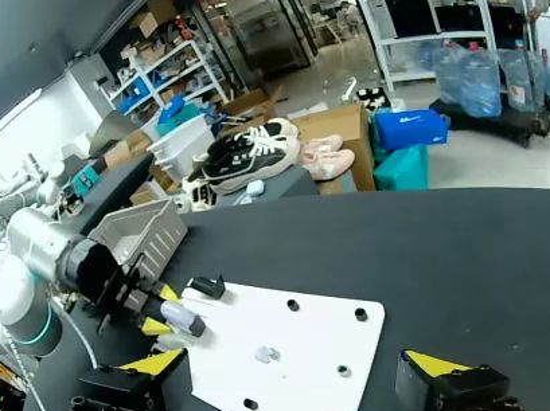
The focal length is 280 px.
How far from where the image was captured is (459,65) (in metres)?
1.492

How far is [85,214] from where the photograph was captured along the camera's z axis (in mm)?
1304

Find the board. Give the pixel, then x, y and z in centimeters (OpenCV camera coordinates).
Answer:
[323,316], at (5.1, 11.7, 28.1)

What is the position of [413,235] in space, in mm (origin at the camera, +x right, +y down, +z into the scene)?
(169, 33, 317)

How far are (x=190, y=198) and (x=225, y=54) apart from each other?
2.758 meters

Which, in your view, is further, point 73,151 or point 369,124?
point 73,151

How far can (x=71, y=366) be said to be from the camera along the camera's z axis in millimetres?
416

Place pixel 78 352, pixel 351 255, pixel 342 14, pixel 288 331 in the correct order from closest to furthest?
pixel 288 331 < pixel 351 255 < pixel 78 352 < pixel 342 14

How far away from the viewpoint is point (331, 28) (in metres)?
4.426

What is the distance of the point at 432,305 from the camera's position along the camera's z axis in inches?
9.43

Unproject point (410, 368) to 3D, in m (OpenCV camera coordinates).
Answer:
(0.047, 0.055, 0.077)

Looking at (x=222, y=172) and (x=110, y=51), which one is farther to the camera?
(x=110, y=51)

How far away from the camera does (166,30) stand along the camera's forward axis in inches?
118.45

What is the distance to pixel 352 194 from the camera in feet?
1.406

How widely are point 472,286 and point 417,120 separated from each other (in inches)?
46.30

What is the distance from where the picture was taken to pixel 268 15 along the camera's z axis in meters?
4.024

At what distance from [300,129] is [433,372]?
4.394ft

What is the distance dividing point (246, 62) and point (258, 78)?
0.358 meters
